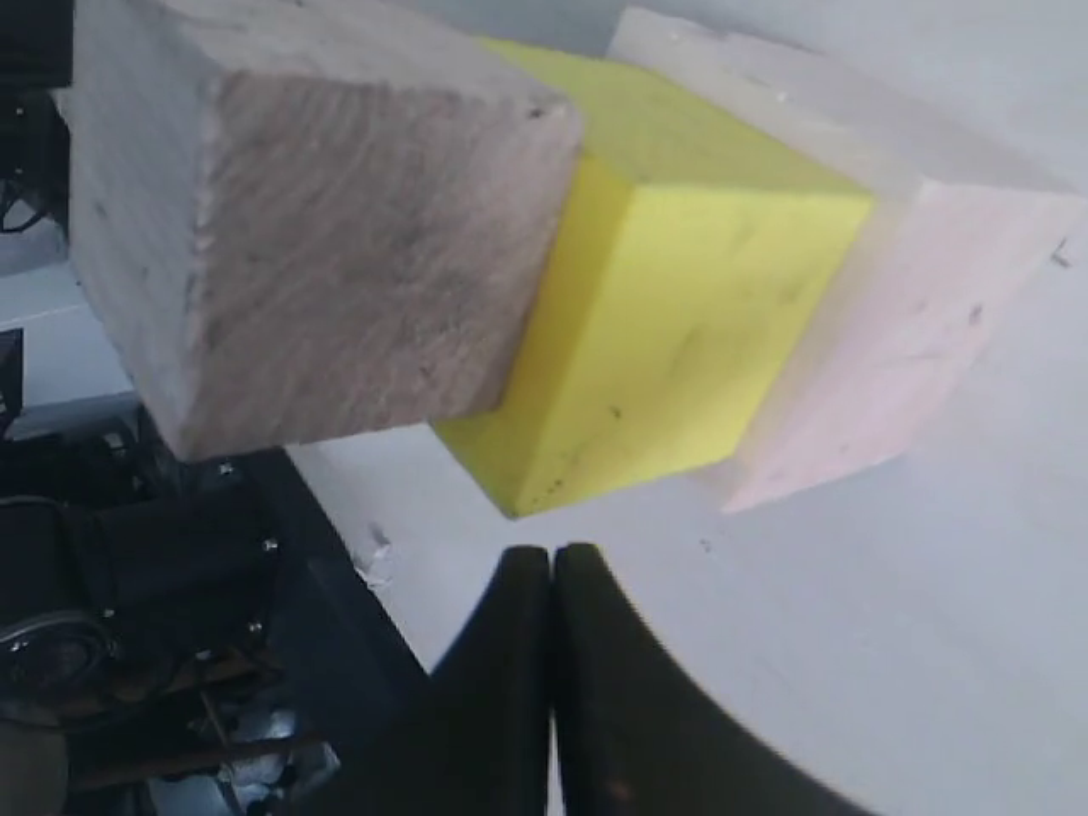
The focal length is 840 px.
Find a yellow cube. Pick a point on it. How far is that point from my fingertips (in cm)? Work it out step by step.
Where the fingertips would meet: at (552, 610), depth ≈ 12.0 cm
Yellow cube: at (704, 238), depth ≈ 12.5 cm
Forward = object depth − fingertip depth = 12.5 − 12.0 = 0.5 cm
Right of the fingertips ≈ 2.3 cm
Down from the fingertips ≈ -5.4 cm
Straight-line distance = √(forward² + right² + down²) = √(0.5² + 2.3² + (-5.4)²) = 5.9 cm
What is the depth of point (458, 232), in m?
0.11
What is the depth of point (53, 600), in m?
0.44
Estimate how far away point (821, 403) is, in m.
0.17
